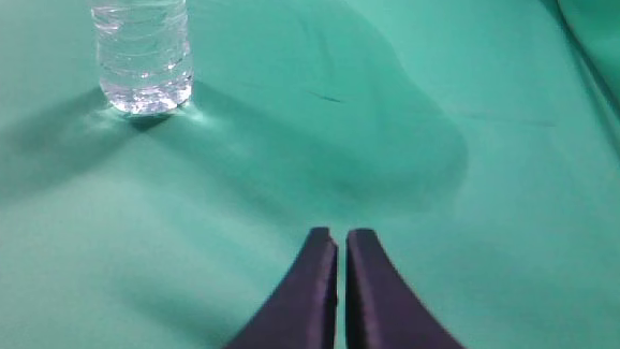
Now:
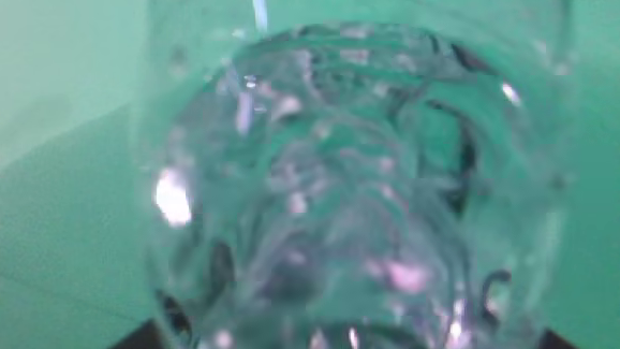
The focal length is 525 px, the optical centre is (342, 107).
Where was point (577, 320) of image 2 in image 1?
[247, 50]
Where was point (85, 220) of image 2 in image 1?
[6, 29]
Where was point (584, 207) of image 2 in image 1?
[260, 21]
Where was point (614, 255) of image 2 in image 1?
[267, 33]
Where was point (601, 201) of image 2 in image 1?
[268, 19]
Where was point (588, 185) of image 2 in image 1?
[264, 15]
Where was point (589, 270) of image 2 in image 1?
[256, 38]
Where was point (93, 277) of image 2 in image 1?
[20, 46]
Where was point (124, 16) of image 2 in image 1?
out of view
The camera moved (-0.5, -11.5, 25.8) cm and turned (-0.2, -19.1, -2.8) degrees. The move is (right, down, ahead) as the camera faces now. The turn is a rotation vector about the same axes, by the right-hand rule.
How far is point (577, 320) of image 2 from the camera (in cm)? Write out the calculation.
In image 1: (247, 50)
Lens distortion: small
Without the rotation = (247, 50) rotated by (0.2, 19.1, 2.8) degrees = (427, 48)
Parallax in y = 48 − 320 = -272 px
Pixels from centre = 48 − 107 = -59 px
Depth = (focal length × move down − pixels from centre × move ahead) ÷ parallax = (525 × (-11.5) − (-59) × 25.8) ÷ (-272) = (-6037.5 − (-1522.2)) ÷ (-272) = -4515.3 ÷ (-272) = 16.6 cm
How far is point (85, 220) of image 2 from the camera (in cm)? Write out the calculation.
In image 1: (6, 29)
Lens distortion: small
Without the rotation = (6, 29) rotated by (0.2, 19.1, 2.8) degrees = (219, 27)
Parallax in y = 27 − 220 = -193 px
Pixels from centre = 27 − 107 = -80 px
Depth = (focal length × move down − pixels from centre × move ahead) ÷ parallax = (525 × (-11.5) − (-80) × 25.8) ÷ (-193) = (-6037.5 − (-2064)) ÷ (-193) = -3973.5 ÷ (-193) = 20.6 cm
